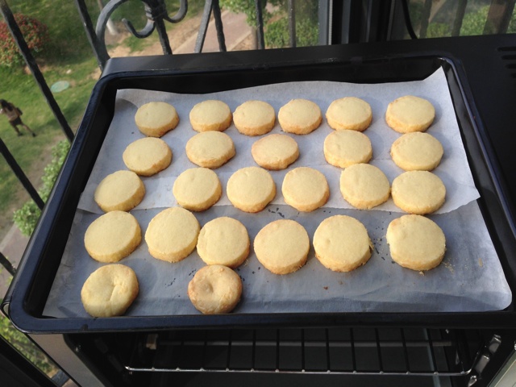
Would the shortbread cookie at [342, 243] make it through a 24 mm-wide passage? Answer yes or no.
=> No.
Compute the norm of the vector from the golden brown cookie at [416, 242] to the shortbread cookie at [342, 243]. Roughly is fine.
=> 64 mm.
Tell me how wide the golden brown cookie at [416, 242] is. Roughly is fine.
=> 55 mm.
